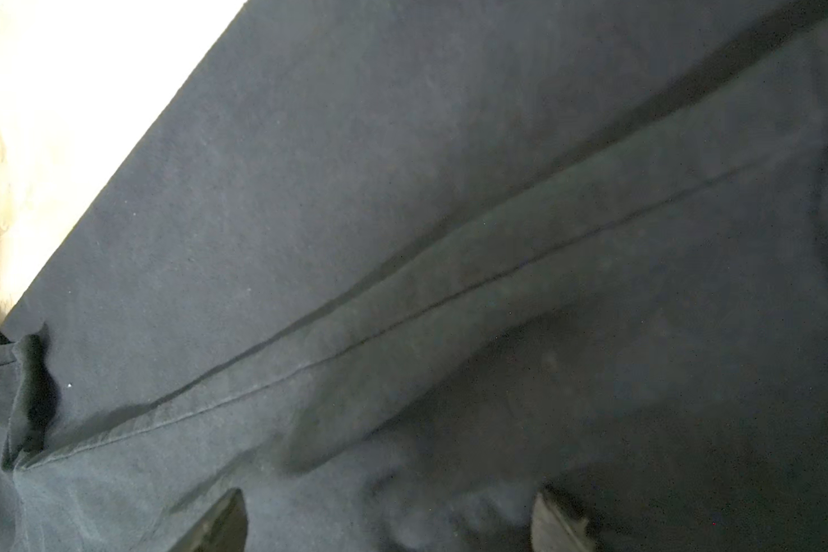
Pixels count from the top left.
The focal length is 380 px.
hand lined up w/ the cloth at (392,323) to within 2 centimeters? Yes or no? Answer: no
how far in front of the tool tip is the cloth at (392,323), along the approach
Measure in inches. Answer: That'd be 1.2 inches.
